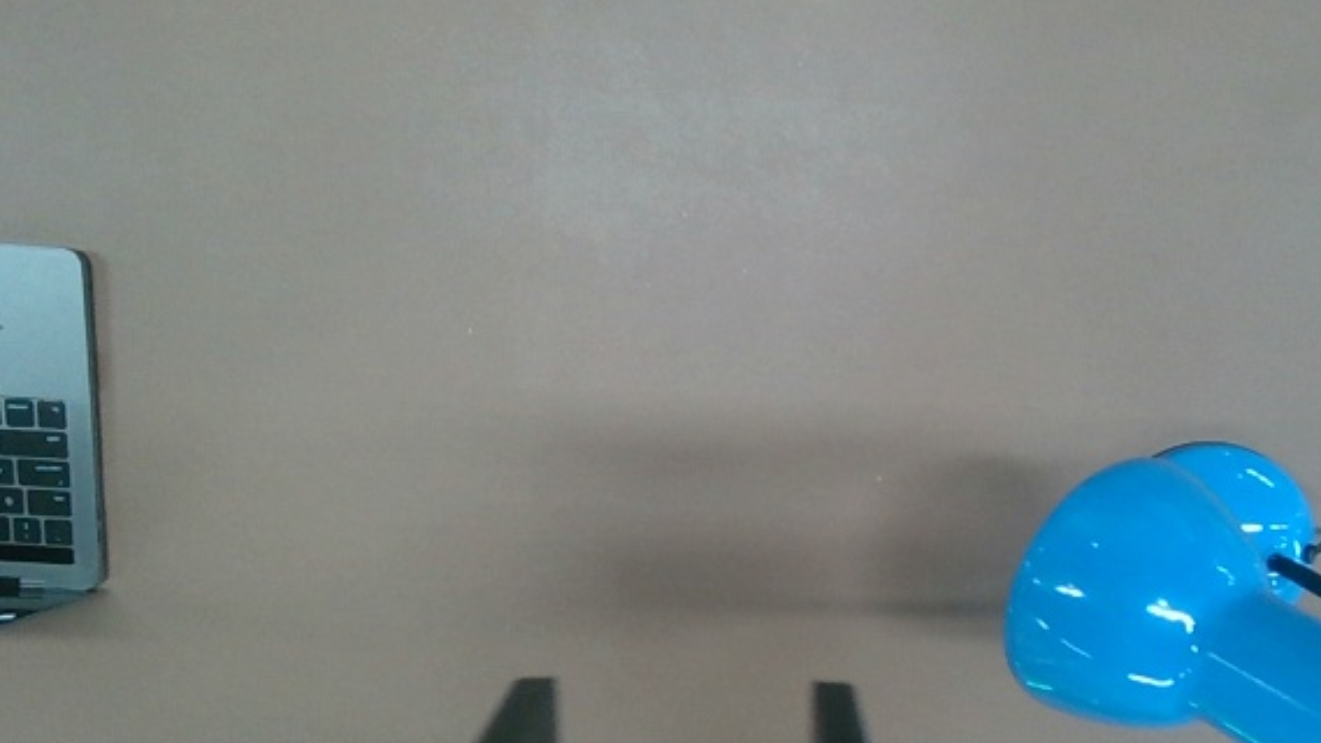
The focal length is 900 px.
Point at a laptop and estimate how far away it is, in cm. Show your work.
Pixel: (54, 558)
Opposite edges: (53, 247), (53, 607)
Span in the image = 607 - 247 = 360 px
Physical span ~ 22.3 cm
Depth = focal length * physical span / span in the image = 900 * 22.3 / 360 = 55.8 cm
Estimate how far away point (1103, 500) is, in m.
0.360
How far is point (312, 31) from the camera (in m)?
0.517
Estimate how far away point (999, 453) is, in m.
0.568
